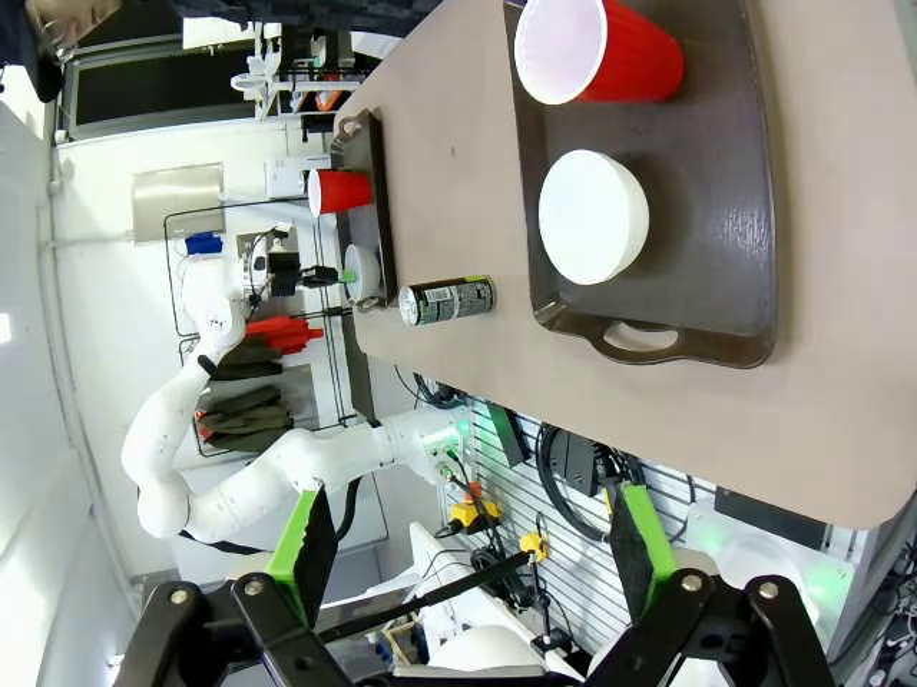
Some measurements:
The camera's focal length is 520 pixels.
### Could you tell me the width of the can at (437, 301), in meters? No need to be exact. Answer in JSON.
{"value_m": 0.05}

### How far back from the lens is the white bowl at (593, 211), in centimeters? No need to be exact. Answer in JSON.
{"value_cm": 40}

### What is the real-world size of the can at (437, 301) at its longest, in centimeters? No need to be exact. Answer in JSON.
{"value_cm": 12}

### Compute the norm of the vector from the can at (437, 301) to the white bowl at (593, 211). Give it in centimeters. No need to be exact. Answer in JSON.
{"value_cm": 27}

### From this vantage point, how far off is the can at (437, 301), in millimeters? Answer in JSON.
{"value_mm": 626}

